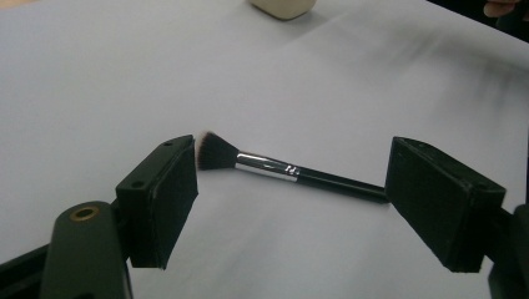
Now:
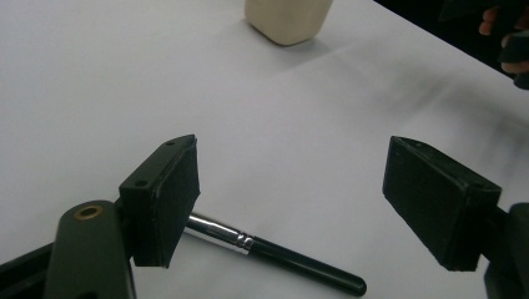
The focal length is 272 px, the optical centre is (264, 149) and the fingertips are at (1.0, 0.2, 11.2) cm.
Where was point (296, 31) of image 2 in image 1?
[295, 5]
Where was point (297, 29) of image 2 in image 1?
[296, 3]
